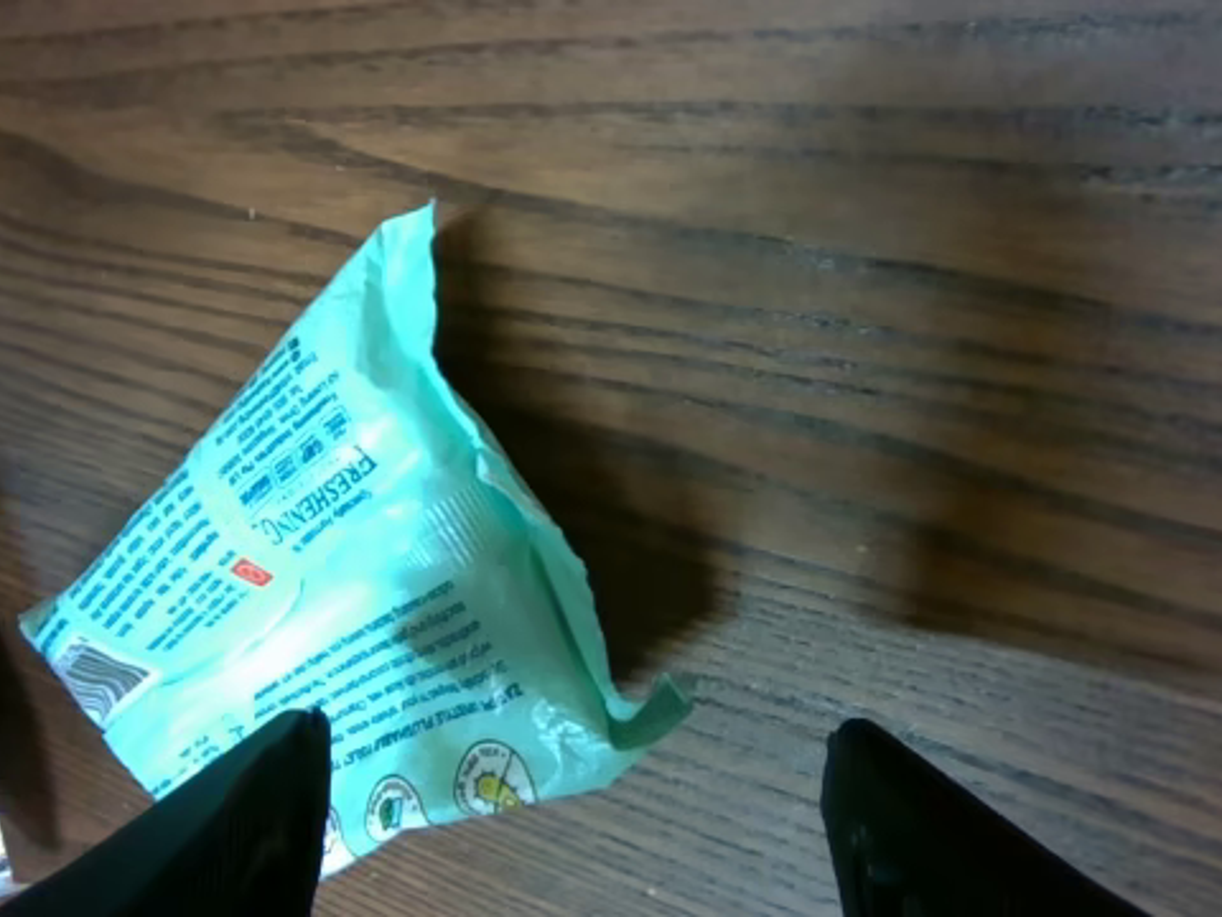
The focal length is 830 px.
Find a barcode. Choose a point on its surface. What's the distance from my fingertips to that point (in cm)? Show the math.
Where the fingertips would meet: pixel (581, 758), depth: about 9.5 cm
Barcode: pixel (100, 678), depth: about 14.3 cm
Ahead = object depth - fingertip depth = 14.3 - 9.5 = 4.8 cm
Right of the fingertips: about -8.4 cm
Down from the fingertips: about 0.4 cm
Total distance = sqrt(ahead^2 + right^2 + down^2) = sqrt(4.8^2 + (-8.4)^2 + 0.4^2) = 9.7 cm
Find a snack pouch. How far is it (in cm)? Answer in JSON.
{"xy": [339, 574], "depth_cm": 11.5}
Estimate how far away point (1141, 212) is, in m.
0.09
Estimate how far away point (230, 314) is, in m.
0.14
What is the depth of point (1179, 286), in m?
0.09
